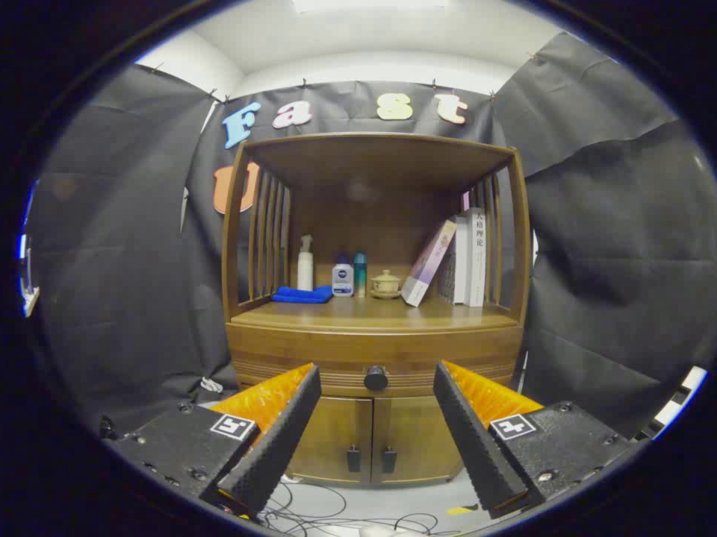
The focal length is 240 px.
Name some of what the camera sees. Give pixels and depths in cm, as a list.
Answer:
- white spray bottle [306, 265]: 68.5 cm
- small lidded pot [385, 283]: 64.4 cm
- folded blue cloth [302, 294]: 59.1 cm
- countertop [358, 315]: 47.7 cm
- round dark knob [376, 377]: 32.4 cm

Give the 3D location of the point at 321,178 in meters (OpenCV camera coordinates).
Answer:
(-0.105, -0.281, 0.611)

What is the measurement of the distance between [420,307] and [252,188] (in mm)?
960

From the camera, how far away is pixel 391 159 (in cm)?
47.3

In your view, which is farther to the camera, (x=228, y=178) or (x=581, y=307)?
(x=228, y=178)

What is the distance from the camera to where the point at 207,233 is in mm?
1019

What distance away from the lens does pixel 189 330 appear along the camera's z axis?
1049mm

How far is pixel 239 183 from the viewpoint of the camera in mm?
386

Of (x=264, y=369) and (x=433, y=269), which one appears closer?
(x=264, y=369)

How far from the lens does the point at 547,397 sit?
622mm

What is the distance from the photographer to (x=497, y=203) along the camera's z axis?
45.6cm

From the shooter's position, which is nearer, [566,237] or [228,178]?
[566,237]

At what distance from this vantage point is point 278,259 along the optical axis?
0.641 m

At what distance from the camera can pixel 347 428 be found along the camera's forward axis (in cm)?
36.7

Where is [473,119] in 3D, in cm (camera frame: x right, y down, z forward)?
(64.3, -101.8, 101.9)

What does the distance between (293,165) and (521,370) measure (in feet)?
4.305

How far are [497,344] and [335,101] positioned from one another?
1.503 meters

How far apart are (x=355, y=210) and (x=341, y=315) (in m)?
0.398
